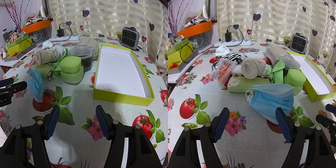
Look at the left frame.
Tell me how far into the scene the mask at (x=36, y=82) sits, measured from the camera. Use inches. 5.7
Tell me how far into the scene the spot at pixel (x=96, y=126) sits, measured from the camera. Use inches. 5.2
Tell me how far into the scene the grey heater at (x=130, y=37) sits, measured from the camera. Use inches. 13.8
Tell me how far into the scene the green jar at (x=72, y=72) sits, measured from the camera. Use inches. 6.8
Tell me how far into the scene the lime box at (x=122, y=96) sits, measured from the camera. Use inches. 5.7
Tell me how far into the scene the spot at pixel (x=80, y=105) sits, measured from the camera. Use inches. 6.5
